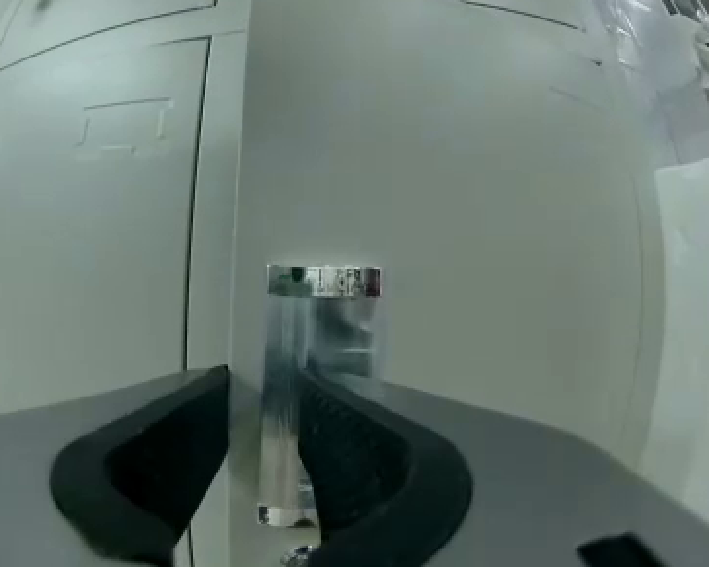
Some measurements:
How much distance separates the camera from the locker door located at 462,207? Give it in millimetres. 152
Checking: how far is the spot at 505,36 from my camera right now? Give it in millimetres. 153
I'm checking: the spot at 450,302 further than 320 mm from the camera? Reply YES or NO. NO.
